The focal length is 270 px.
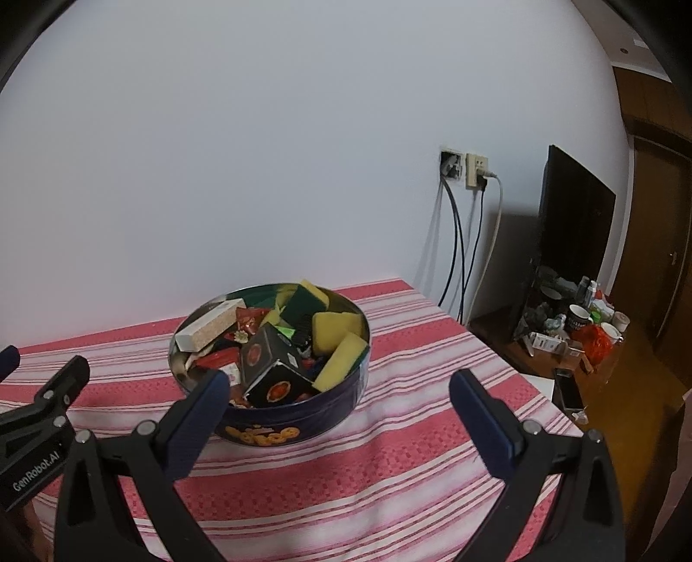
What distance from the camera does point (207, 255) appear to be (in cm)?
45.1

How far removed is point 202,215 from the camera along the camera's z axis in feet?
1.361

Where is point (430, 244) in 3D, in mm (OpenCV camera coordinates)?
(232, -127, 625)

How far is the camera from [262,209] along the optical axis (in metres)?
0.453

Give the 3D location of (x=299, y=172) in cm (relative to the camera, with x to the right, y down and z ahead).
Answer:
(-7.0, -22.7, 44.6)

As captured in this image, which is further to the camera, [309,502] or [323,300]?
[323,300]

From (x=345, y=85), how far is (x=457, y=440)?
0.600 m

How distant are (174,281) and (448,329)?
0.523 m

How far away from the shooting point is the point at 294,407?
235 mm

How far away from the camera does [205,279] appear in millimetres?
469

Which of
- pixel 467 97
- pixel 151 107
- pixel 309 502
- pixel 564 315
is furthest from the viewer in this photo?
pixel 564 315

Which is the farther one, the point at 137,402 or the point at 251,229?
the point at 251,229

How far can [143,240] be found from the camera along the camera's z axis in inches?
15.13

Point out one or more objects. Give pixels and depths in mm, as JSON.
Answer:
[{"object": "black cube box", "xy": [270, 368], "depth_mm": 242}, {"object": "white box", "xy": [212, 330], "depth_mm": 344}, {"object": "round tin", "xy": [294, 422], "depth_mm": 243}]

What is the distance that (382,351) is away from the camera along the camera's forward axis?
399 millimetres

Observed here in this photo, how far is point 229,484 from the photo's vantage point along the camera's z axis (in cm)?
20.6

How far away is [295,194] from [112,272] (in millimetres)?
399

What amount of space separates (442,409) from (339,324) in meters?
0.178
